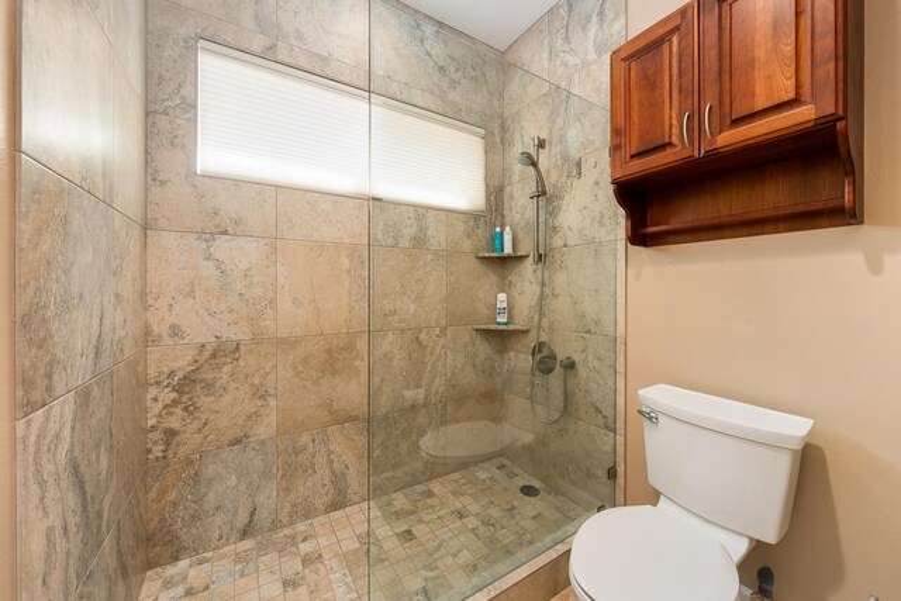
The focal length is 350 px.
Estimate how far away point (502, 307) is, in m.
1.668
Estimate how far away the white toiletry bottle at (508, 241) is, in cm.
167.6
